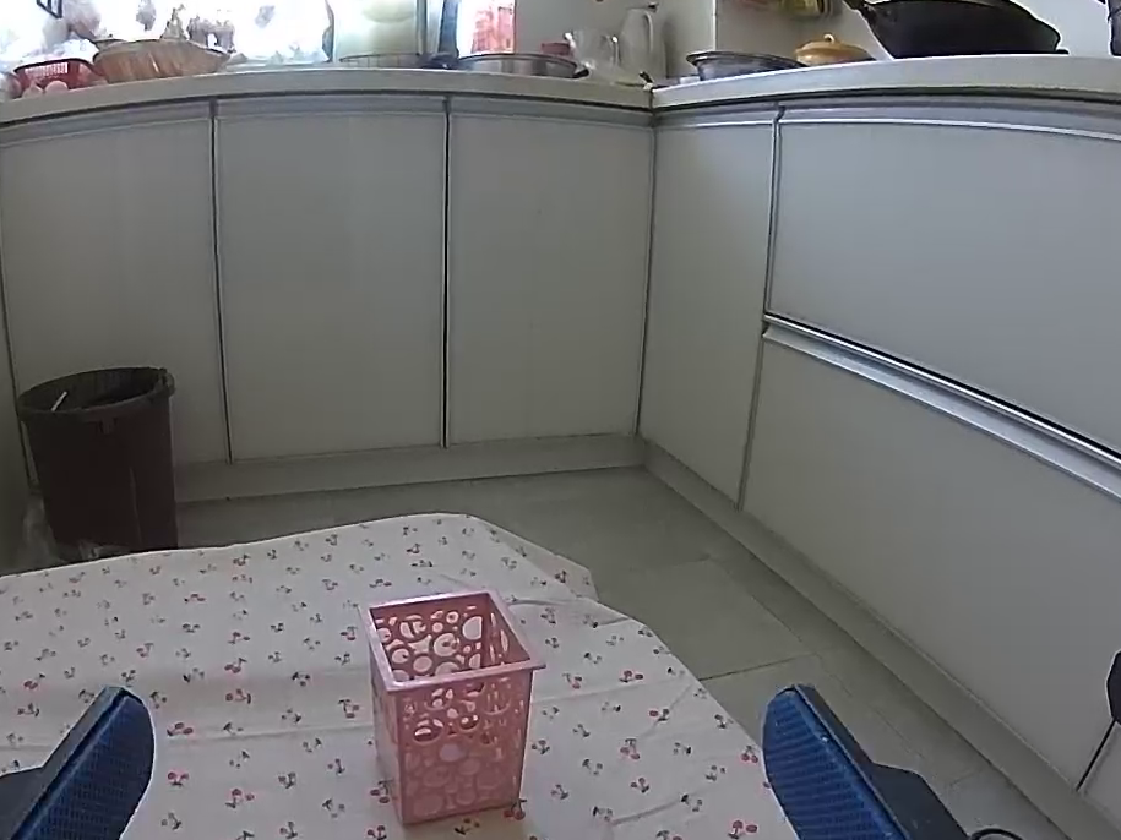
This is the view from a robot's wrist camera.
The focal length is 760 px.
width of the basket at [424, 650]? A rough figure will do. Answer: Approx. 3 inches
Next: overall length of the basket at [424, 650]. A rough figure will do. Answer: Approx. 5 inches
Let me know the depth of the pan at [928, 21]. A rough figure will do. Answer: Approx. 31 inches
